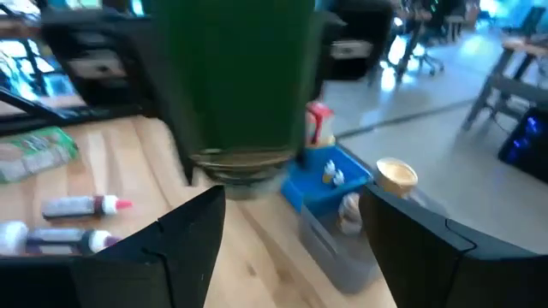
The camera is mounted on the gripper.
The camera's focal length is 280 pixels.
What distance separates the jar at (241,85) from the camera?
Maybe 8.4cm.
What distance separates the spot at (57,81) from the camera?
Maybe 244.1cm.
What distance separates the spot at (246,46) from the camera?
Maybe 7.6cm.
What distance separates the spot at (440,88) from the camera?
Maybe 360.5cm.
What distance separates the spot at (437,217) from the camera?
Maybe 7.7cm.
